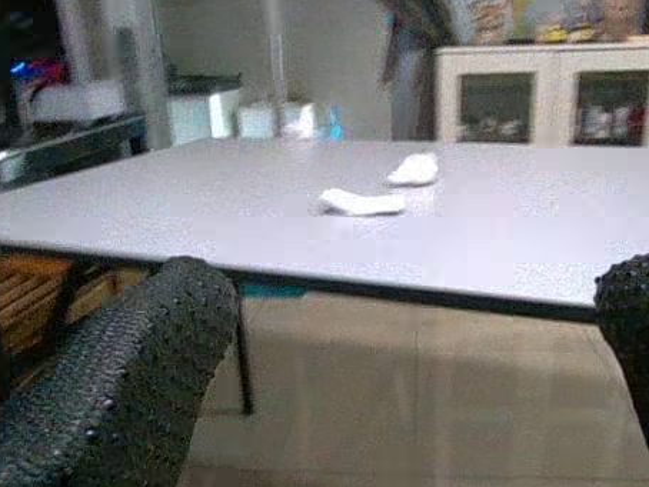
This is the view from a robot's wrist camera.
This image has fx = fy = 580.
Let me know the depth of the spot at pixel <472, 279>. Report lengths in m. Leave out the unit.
0.469
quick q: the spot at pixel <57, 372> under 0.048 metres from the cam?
No.
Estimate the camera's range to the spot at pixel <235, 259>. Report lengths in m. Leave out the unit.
0.544
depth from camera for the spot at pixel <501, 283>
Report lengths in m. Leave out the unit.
0.456
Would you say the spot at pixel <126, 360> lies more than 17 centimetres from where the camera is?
No.
